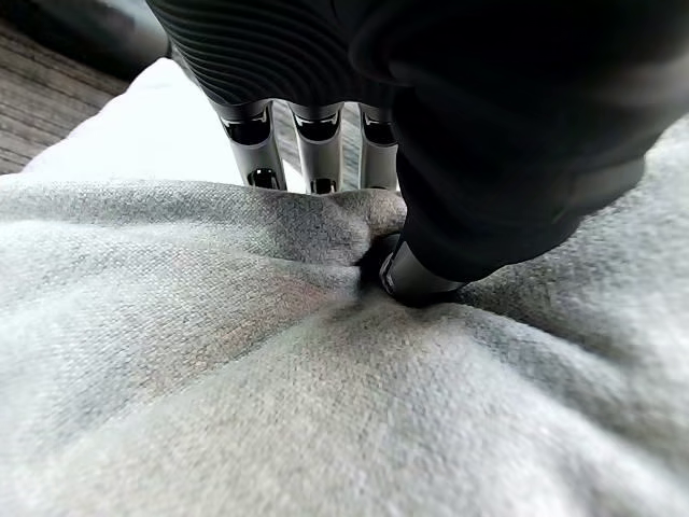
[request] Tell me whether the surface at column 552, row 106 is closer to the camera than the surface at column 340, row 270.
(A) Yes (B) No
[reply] (A) Yes
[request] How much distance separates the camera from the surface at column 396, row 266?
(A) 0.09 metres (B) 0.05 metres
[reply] (A) 0.09 metres
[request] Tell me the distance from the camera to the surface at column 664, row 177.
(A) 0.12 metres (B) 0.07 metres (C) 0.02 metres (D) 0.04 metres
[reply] (B) 0.07 metres
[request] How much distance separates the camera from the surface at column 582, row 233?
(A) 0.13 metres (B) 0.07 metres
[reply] (B) 0.07 metres
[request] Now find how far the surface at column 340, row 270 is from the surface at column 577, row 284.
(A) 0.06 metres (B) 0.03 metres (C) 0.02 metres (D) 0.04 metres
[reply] (A) 0.06 metres
